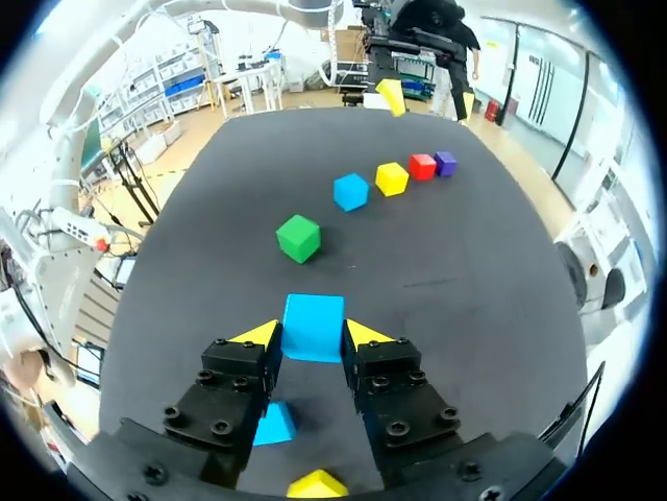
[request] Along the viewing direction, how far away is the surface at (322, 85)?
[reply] 323.7 centimetres
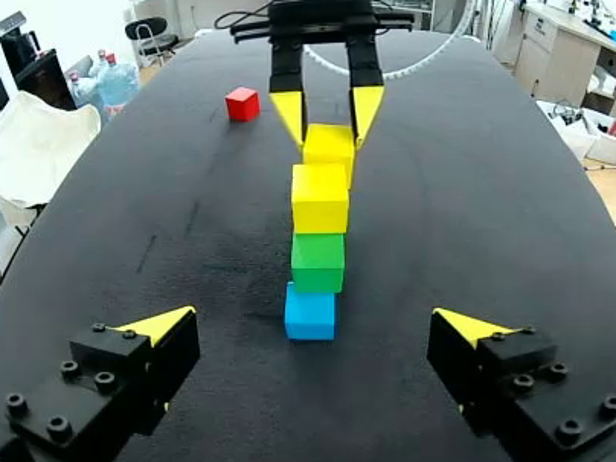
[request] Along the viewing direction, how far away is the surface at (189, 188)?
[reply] 30.9 centimetres
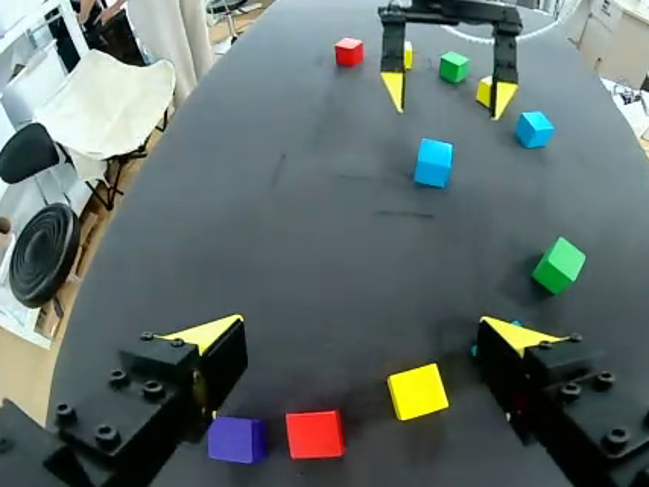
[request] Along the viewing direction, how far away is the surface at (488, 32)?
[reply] 44.3 centimetres
